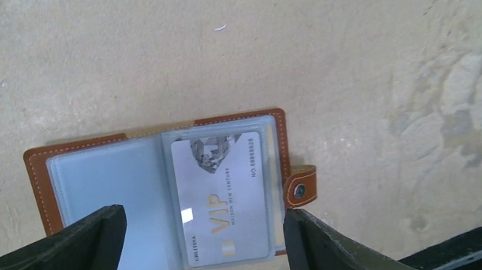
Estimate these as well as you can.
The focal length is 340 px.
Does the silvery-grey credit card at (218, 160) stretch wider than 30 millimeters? yes
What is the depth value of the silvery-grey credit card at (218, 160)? The silvery-grey credit card at (218, 160) sits about 0.208 meters away.
